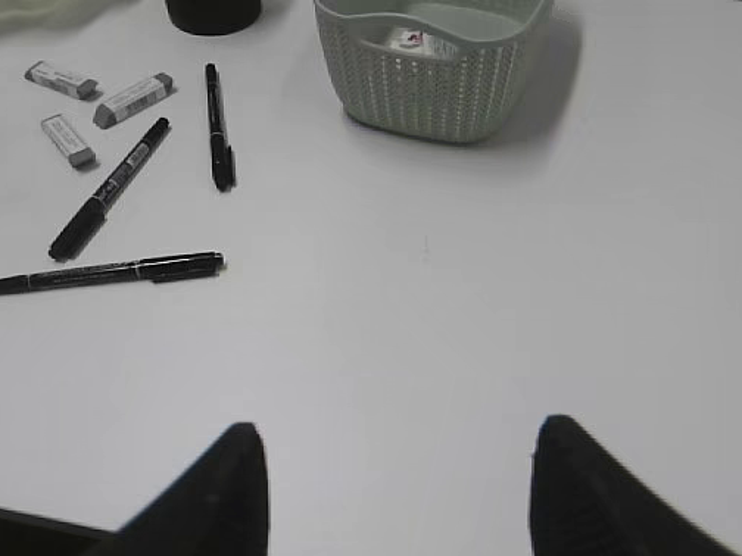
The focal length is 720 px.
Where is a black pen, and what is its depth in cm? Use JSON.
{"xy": [89, 219], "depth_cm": 45.5}
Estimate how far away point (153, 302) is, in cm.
42.3
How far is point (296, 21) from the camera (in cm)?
60.5
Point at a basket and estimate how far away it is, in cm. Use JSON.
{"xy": [435, 69], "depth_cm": 45.8}
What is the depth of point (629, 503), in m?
0.091
